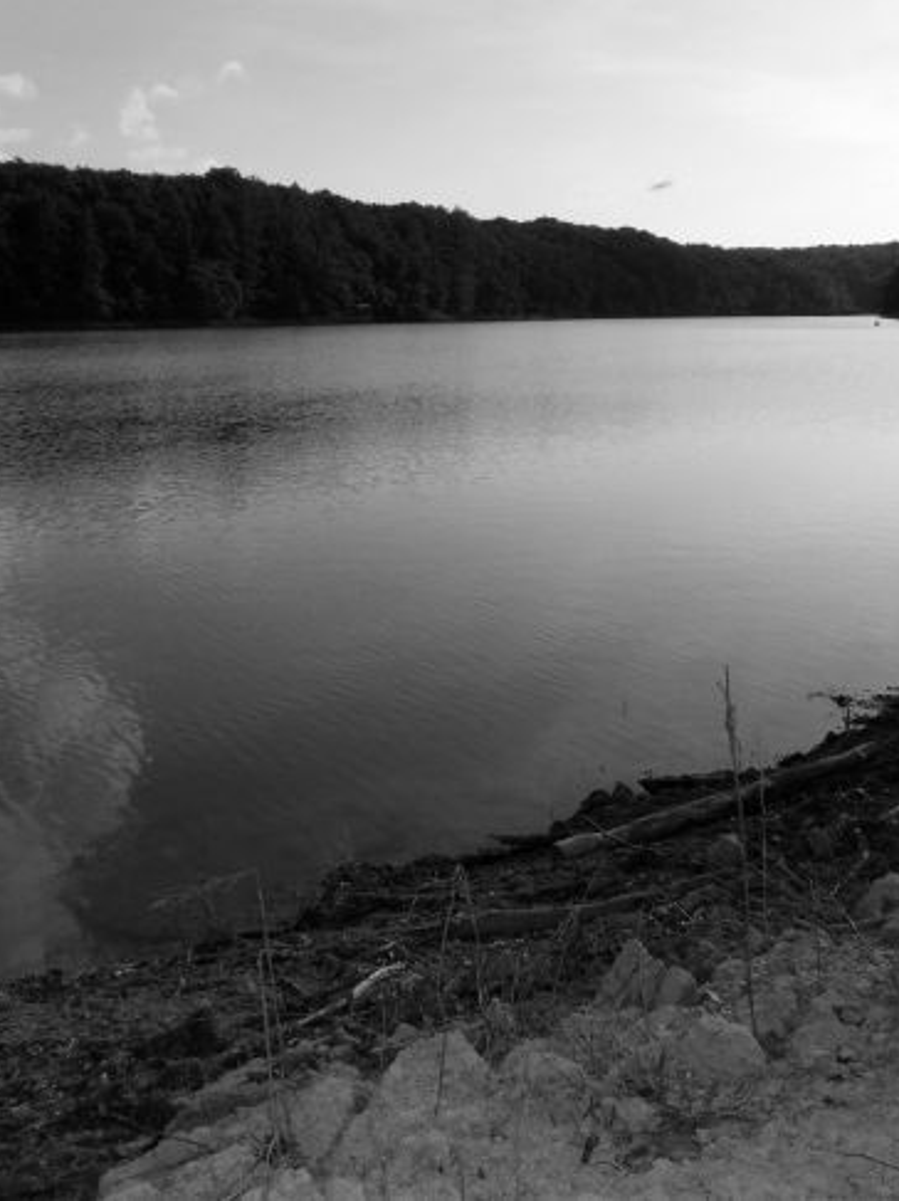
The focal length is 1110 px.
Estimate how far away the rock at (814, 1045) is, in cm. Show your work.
Edges: (786, 1051), (851, 1051)
Actual size ~ 25.5 cm
Apparent size = 851 - 786 = 65 px
Depth = focal length * actual size / apparent size = 1110 * 25.5 / 65 = 435.5 cm
